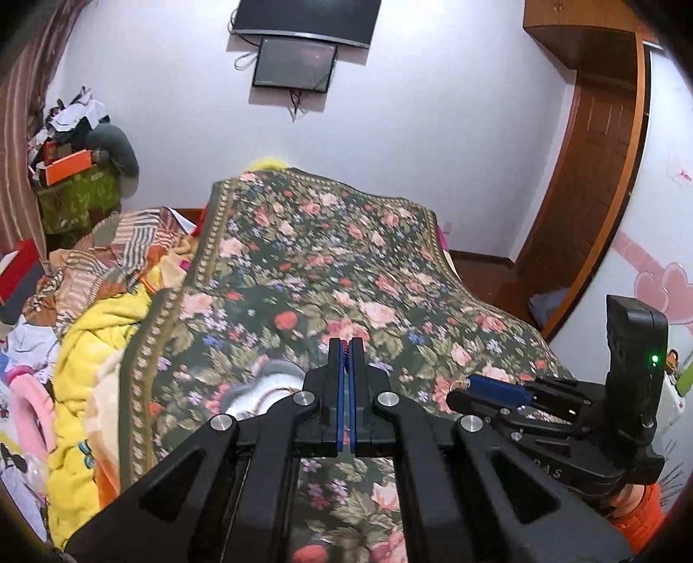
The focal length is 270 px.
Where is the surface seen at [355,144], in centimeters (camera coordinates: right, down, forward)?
(4.3, -75.6, 136.2)

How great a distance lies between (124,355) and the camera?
0.226 metres

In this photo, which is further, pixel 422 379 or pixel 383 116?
pixel 383 116

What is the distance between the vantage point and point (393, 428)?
6.9 cm

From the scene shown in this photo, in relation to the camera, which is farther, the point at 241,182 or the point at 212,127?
the point at 212,127

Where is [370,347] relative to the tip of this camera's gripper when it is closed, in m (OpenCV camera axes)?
(0.028, 0.048, 0.181)

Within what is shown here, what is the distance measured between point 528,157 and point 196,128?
2.274 metres

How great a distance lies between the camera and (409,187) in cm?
158.3

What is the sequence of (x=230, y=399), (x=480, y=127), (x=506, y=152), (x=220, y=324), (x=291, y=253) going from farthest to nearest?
(x=506, y=152), (x=480, y=127), (x=291, y=253), (x=220, y=324), (x=230, y=399)

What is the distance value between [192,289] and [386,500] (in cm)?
36.5

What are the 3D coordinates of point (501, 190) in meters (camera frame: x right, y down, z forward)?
(1.173, -0.672, 1.704)

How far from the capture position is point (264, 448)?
0.056 meters

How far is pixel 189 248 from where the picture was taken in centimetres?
57.3

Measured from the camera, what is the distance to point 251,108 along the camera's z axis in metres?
1.120

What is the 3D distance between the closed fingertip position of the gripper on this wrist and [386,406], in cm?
5.7

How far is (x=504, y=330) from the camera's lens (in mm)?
375

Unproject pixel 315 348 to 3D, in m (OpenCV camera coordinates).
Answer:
(-0.037, 0.080, 0.299)

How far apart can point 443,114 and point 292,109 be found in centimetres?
88.9

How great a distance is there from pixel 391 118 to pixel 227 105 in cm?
90.4

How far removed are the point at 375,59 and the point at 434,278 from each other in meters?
1.233

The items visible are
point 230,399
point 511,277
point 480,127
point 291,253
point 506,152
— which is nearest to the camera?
point 230,399

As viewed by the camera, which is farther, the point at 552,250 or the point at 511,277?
the point at 511,277

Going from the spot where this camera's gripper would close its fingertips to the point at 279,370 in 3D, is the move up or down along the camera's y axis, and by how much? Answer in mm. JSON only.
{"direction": "down", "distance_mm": 57}

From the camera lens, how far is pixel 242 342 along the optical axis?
293 millimetres

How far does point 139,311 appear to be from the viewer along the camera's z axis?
0.345 meters

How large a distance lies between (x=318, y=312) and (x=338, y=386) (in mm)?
250

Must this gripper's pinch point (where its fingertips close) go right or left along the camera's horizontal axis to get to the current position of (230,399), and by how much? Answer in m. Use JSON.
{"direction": "left", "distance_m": 0.108}
